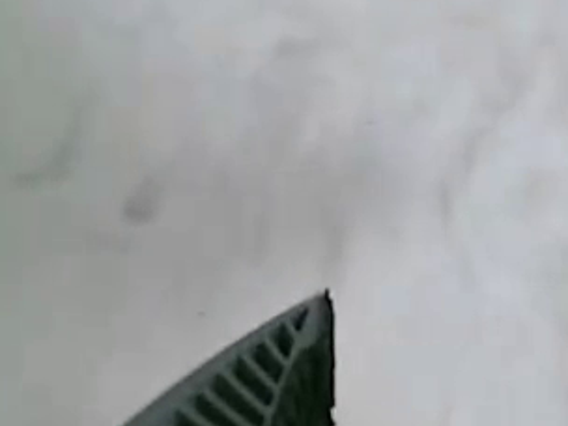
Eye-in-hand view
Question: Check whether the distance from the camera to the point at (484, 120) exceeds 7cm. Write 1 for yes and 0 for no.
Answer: 1

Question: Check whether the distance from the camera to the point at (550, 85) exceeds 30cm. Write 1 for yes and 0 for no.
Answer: 0

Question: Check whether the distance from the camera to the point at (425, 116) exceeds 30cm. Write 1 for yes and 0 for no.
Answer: 0

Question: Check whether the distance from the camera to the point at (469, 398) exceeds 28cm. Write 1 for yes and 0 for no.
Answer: 0

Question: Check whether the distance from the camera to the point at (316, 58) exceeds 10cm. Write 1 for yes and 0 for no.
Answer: 1

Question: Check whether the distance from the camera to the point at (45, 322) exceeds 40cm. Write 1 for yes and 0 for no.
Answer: 0

